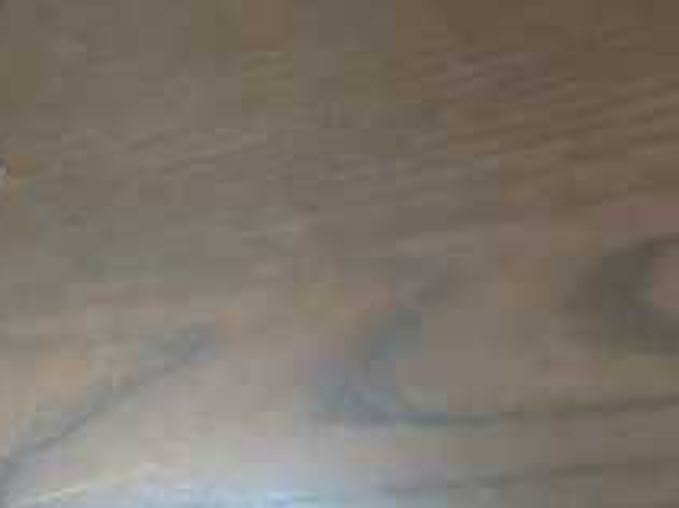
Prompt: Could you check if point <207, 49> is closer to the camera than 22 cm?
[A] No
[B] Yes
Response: [A] No

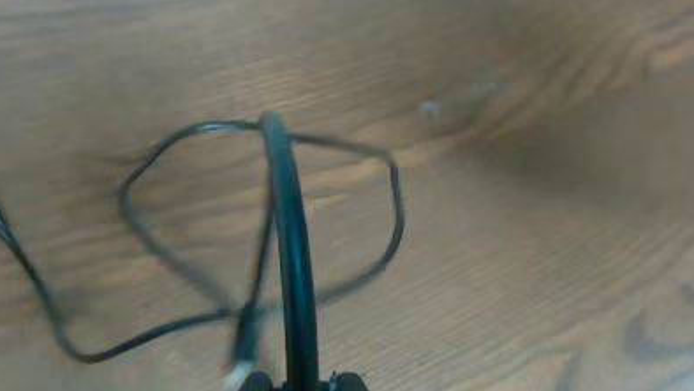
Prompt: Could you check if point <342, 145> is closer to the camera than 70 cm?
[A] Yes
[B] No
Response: [A] Yes

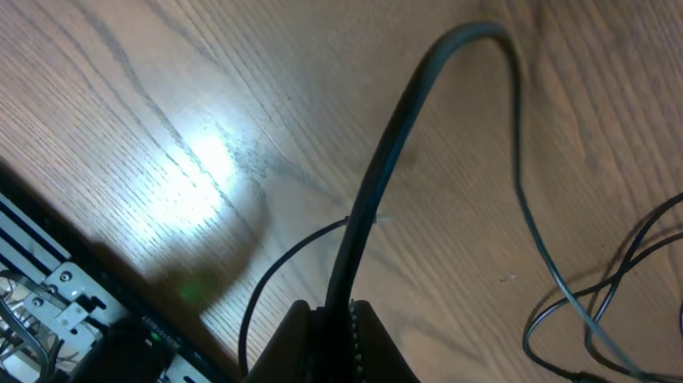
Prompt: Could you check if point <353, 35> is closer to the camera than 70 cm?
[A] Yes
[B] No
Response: [A] Yes

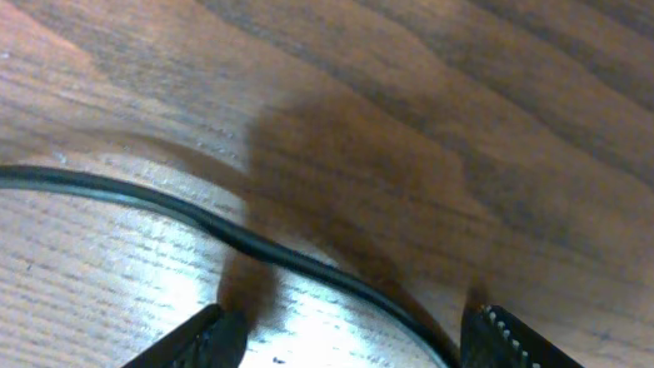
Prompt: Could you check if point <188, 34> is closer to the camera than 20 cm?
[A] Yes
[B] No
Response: [A] Yes

